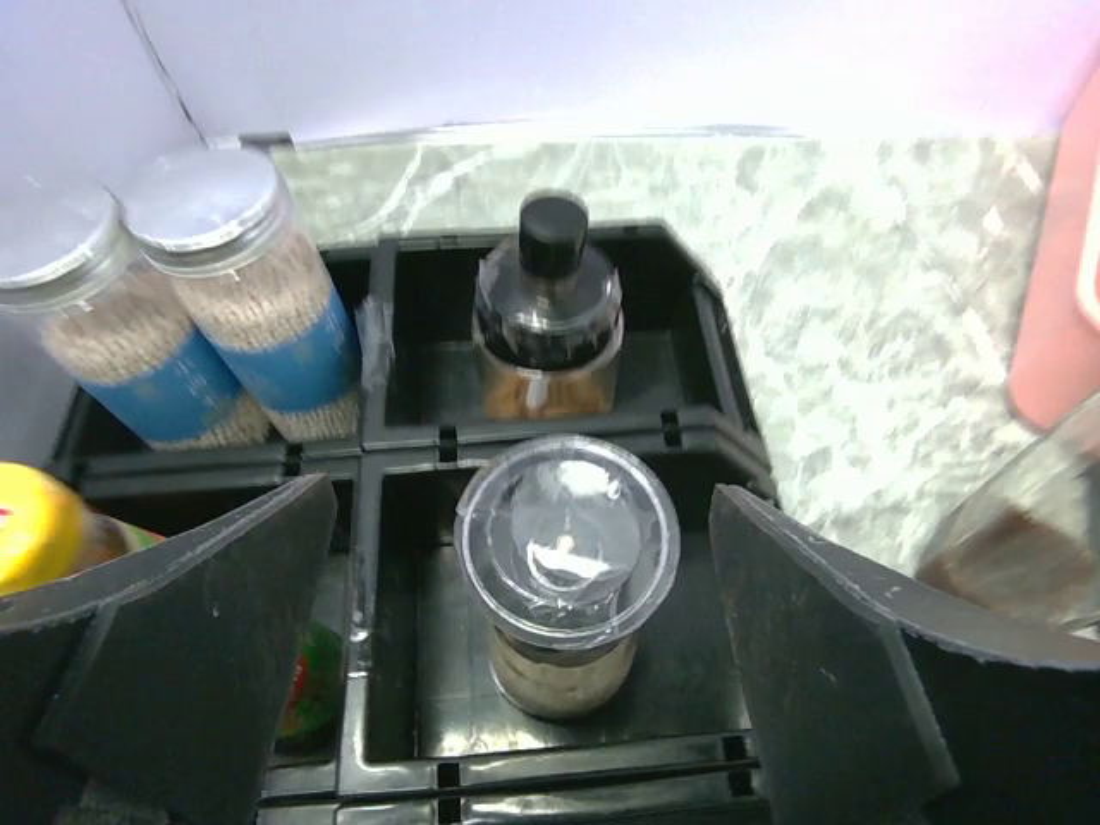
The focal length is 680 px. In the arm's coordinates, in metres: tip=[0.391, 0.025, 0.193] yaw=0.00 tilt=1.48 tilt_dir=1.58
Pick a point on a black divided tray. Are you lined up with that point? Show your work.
Black divided tray: at (430, 726)
Going straight down, the gripper lands at: (532, 566)
Gap right in the image ≈ -0.050 m
Gap up in the image ≈ -0.019 m
Image right, in the arm's axes = (cos(yaw), sin(yaw)) = (cos(0.00), sin(0.00)) = (1.000, 0.000)
Image up, in the arm's axes = (-sin(yaw), cos(yaw)) = (0.000, 1.000)
Move = gap right × image right + gap up × image up = -0.050 × (1.000, 0.000) + (-0.019) × (0.000, 1.000) = (-0.050, -0.019) m
Goal = tip + move = (0.391, 0.025) + (-0.050, -0.019) = (0.341, 0.006) m
Length of the move = √((-0.050)² + (-0.019)²) = 0.053 m
Lined up (within 0.02 m)? 0.053 ≥ 0.02, so no
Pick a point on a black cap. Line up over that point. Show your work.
Black cap: at (552, 219)
Going straight down, the gripper lands at: (532, 566)
Gap right in the image ≈ 0.005 m
Gap up in the image ≈ 0.123 m
Image right, in the arm's axes = (cos(yaw), sin(yaw)) = (cos(0.00), sin(0.00)) = (1.000, 0.000)
Image up, in the arm's axes = (-sin(yaw), cos(yaw)) = (0.000, 1.000)
Move = gap right × image right + gap up × image up = 0.005 × (1.000, 0.000) + 0.123 × (0.000, 1.000) = (0.005, 0.123) m
Goal = tip + move = (0.391, 0.025) + (0.005, 0.123) = (0.396, 0.148) m
Length of the move = √(0.005² + 0.123²) = 0.123 m
Already lined up (within 0.02 m)? 0.123 ≥ 0.02, so no
